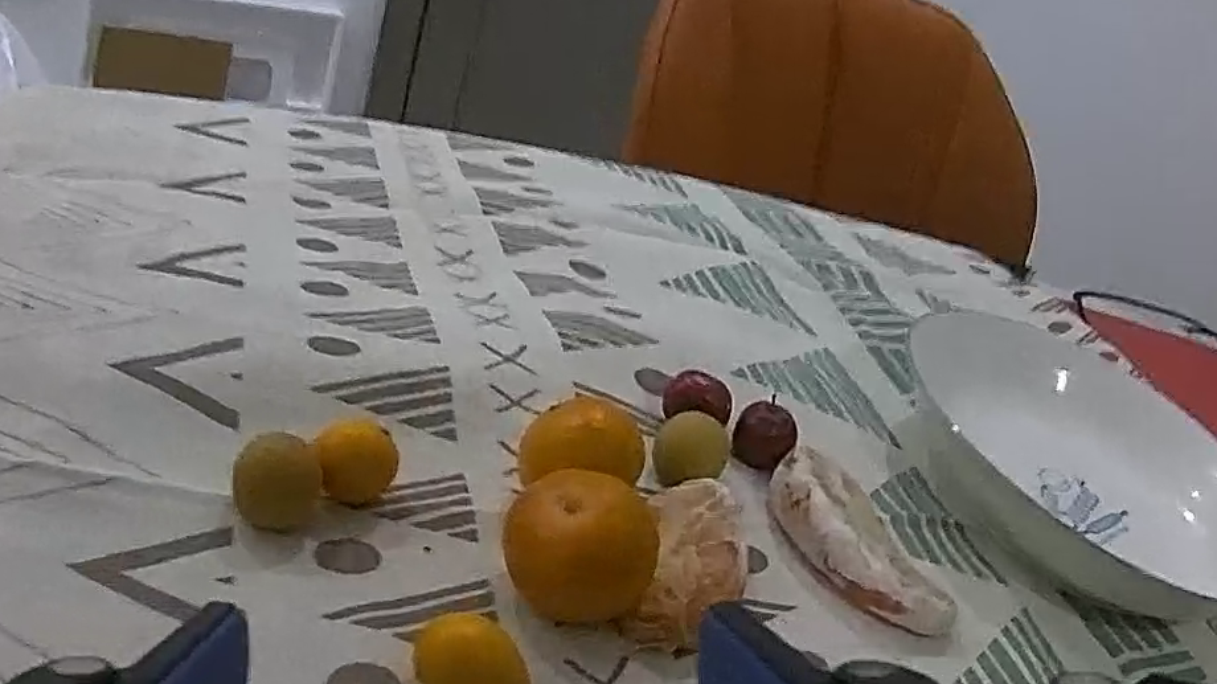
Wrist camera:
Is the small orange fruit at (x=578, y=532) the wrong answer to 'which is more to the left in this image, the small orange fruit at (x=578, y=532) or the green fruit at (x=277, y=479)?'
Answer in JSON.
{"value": "yes"}
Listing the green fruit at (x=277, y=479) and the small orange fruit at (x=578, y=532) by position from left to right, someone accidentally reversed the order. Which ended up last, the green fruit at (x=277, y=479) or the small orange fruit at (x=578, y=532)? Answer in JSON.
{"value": "the green fruit"}
